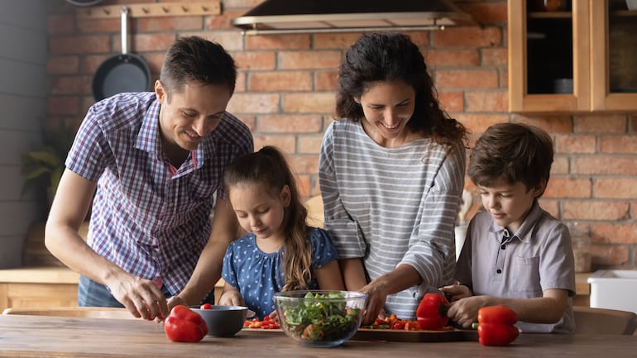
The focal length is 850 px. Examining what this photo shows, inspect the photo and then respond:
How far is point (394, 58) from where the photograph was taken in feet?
6.51

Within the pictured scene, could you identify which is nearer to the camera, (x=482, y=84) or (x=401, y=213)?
(x=401, y=213)

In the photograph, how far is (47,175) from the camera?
12.5ft

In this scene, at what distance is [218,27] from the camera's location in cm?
379

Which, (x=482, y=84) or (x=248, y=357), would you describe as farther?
(x=482, y=84)

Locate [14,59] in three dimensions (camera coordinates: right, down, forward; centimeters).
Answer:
(-132, -52, 370)

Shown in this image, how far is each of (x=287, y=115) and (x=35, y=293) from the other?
1.28m

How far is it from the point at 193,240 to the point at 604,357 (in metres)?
1.22

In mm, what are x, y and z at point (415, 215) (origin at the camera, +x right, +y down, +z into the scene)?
(237, 89, 2082)

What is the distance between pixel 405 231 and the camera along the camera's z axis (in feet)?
6.84

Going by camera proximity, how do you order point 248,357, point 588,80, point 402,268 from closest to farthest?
point 248,357
point 402,268
point 588,80

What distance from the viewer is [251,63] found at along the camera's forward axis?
12.4 ft

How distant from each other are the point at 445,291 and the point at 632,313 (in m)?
0.54

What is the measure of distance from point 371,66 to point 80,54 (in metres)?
2.33

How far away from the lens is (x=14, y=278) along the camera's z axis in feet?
11.2

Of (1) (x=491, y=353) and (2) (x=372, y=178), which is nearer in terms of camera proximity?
(1) (x=491, y=353)

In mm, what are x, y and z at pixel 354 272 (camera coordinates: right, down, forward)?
(91, 237, 2166)

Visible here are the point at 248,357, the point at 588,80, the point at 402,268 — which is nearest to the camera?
the point at 248,357

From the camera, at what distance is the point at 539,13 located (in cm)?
335

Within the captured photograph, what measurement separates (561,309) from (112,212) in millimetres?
1198

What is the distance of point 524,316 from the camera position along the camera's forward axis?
1.81m

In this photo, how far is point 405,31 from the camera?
3600 millimetres

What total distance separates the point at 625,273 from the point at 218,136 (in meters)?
1.87
